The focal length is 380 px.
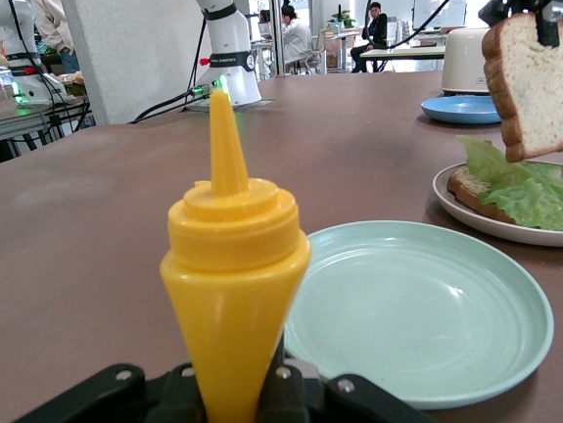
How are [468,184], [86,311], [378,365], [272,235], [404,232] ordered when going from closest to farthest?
[272,235] → [378,365] → [86,311] → [404,232] → [468,184]

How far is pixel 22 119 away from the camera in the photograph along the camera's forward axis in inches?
53.84

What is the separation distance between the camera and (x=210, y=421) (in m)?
0.090

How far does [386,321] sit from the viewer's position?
274mm

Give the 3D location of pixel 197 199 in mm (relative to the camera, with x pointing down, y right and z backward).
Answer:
(-3, -22, -99)

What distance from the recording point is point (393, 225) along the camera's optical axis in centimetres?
36.1

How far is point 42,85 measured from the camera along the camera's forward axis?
4.900 feet

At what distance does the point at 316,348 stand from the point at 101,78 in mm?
1084

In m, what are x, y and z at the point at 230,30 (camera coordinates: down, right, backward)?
(-0.497, -0.140, -1.031)

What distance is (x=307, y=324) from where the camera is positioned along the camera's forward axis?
272 mm

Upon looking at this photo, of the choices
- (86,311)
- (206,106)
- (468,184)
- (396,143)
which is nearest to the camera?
(86,311)

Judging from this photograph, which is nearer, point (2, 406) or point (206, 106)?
point (2, 406)

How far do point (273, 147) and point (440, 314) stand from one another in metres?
0.491

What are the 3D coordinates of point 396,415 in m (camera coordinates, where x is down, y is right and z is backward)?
(0.053, 0.030, -0.097)

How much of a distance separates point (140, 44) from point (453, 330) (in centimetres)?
125.9

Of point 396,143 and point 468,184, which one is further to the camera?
point 396,143

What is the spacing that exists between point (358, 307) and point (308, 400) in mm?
187

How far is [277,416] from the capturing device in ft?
0.300

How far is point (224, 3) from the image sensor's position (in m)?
0.980

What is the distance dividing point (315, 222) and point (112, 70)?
959 mm

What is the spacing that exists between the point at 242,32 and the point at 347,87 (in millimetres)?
406

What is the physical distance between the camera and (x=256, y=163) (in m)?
0.632
